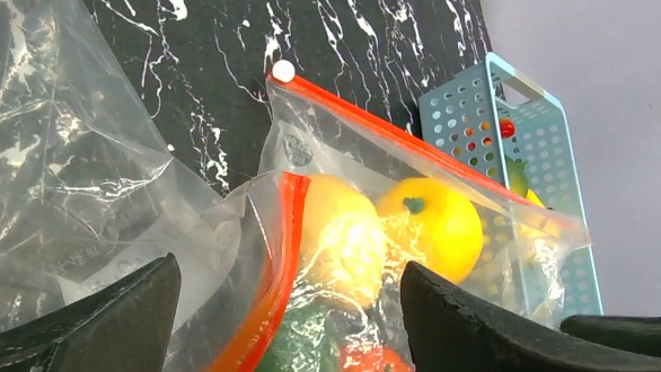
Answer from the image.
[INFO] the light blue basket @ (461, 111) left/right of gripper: Right
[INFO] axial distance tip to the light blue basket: 26.8 centimeters
